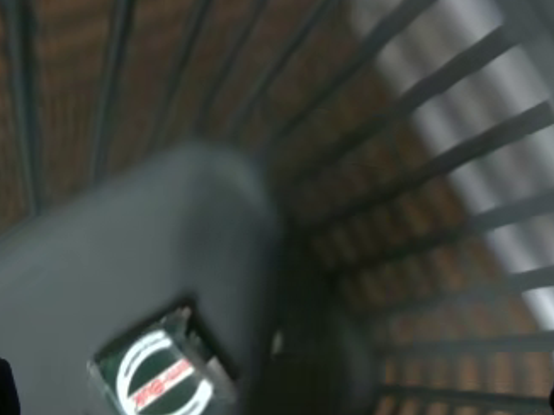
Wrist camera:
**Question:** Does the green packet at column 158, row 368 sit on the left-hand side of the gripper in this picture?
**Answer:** Yep

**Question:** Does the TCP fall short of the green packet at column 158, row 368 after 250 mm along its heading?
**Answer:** Nope

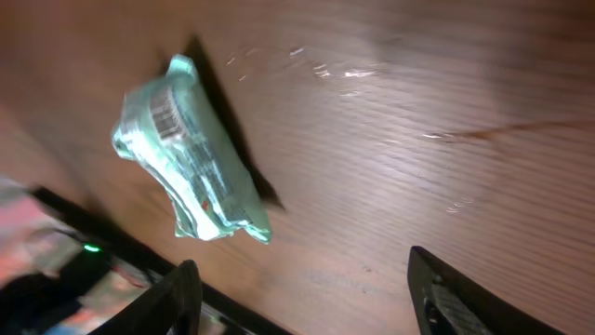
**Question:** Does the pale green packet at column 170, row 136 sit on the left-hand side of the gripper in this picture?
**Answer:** Yep

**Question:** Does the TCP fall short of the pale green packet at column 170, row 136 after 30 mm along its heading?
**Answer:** Yep

